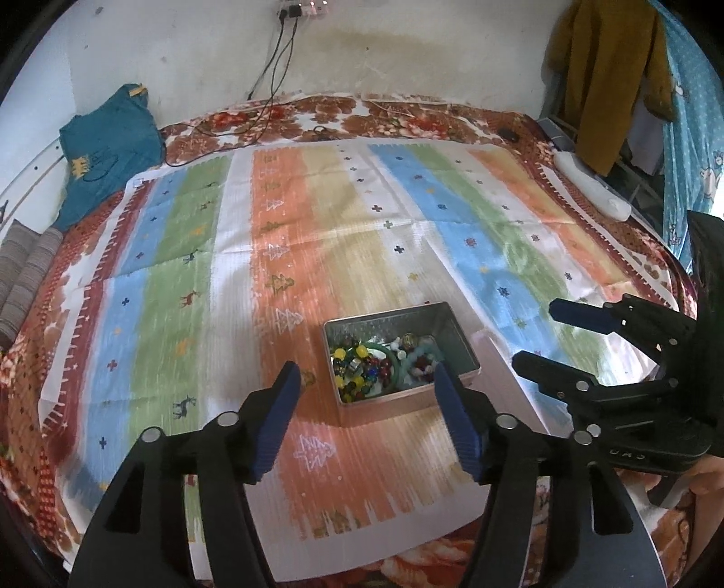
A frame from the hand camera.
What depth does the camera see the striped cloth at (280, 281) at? 37.8 centimeters
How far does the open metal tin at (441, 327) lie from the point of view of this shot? 31.5 centimeters
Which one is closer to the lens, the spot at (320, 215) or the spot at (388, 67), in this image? The spot at (320, 215)
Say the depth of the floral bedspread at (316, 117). 77.0 centimeters
